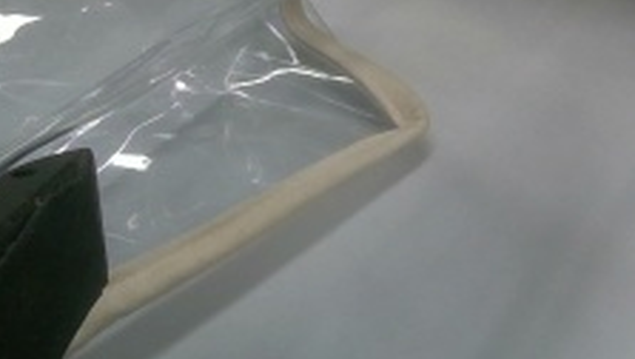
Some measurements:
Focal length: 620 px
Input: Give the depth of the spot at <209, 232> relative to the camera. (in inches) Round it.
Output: 6 inches
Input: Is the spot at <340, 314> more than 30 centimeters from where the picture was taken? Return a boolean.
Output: False
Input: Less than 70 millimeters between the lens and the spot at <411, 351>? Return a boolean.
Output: False
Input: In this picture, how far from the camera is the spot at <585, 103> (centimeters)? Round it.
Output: 22 centimeters
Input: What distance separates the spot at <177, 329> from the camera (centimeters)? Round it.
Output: 14 centimeters
